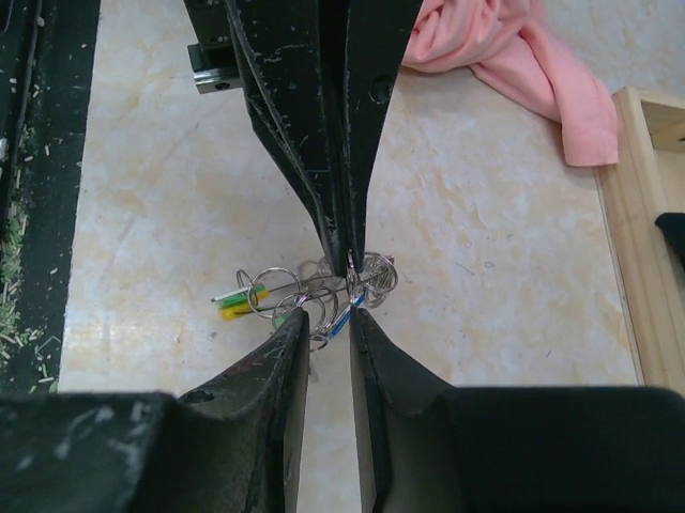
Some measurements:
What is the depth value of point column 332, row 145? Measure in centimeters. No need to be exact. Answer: Close to 14 centimeters.
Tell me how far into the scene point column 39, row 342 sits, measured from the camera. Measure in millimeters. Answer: It's about 251 millimeters away.
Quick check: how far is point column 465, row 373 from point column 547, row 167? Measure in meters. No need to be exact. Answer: The distance is about 0.23 meters.
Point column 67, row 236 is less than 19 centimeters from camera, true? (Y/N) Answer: N
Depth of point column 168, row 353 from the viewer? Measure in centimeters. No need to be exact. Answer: That's 26 centimeters.
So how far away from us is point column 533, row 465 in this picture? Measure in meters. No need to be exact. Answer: Maybe 0.03 meters.
